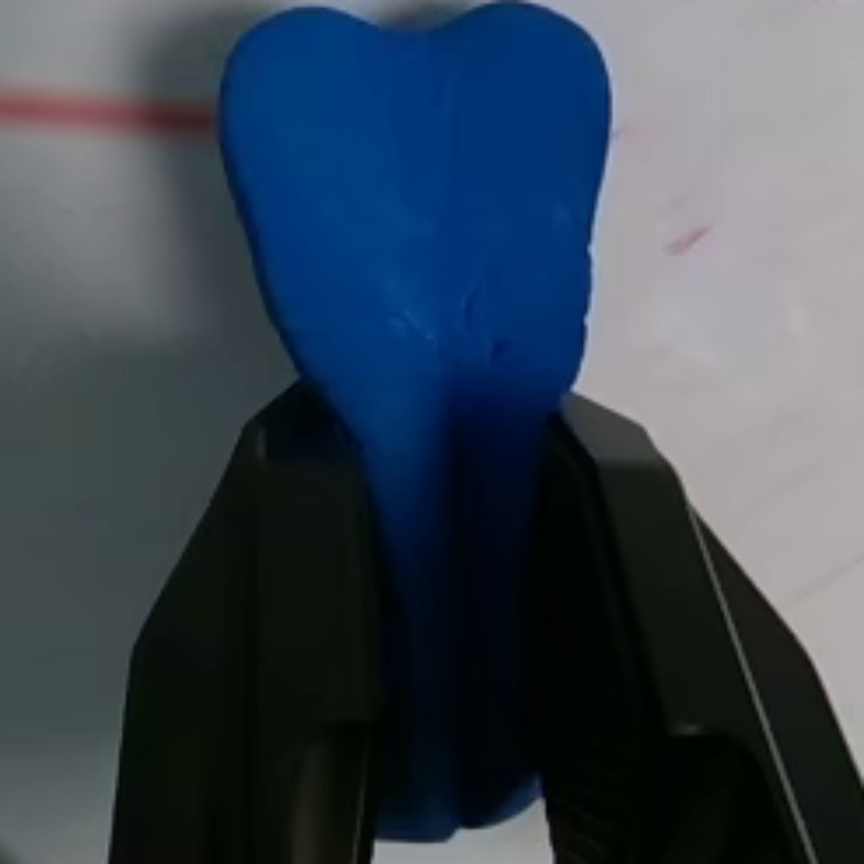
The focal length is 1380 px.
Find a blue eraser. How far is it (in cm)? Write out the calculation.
Position in the image: (414, 166)
Endpoints: (416, 33), (416, 837)
Size in the image = 837 - 33 = 804 px
True size ≈ 6.8 cm
Depth = focal length * true size / size in the image = 1380 * 6.8 / 804 = 11.7 cm
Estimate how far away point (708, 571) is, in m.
0.096
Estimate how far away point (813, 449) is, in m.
0.141
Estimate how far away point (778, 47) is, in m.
0.133
